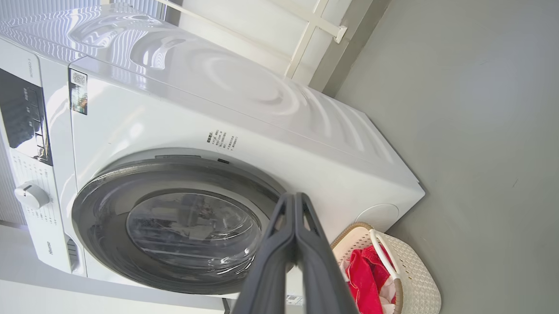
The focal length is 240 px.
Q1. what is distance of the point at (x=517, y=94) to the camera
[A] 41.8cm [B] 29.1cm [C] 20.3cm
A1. [A]

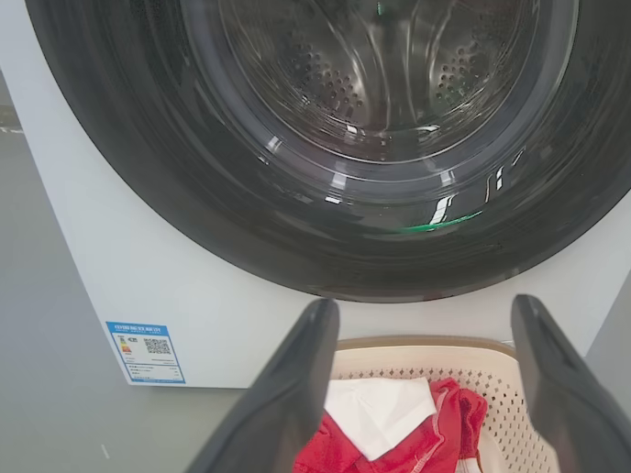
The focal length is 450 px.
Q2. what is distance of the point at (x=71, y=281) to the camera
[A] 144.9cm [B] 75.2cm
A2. [B]

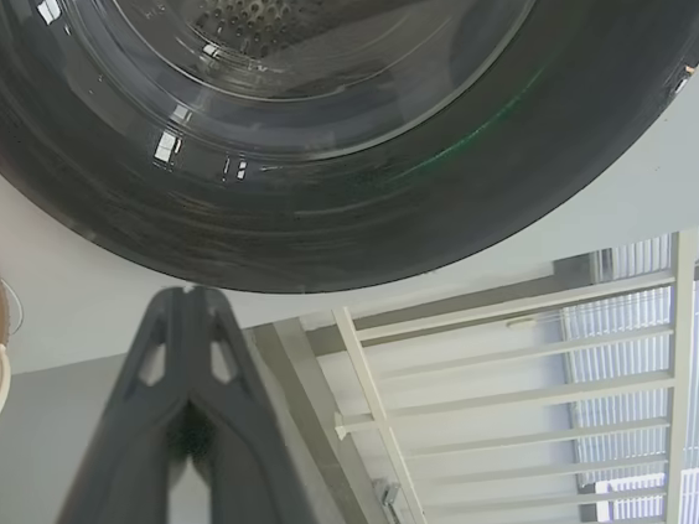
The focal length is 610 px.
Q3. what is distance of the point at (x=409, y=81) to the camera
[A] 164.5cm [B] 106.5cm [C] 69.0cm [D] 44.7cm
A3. [D]

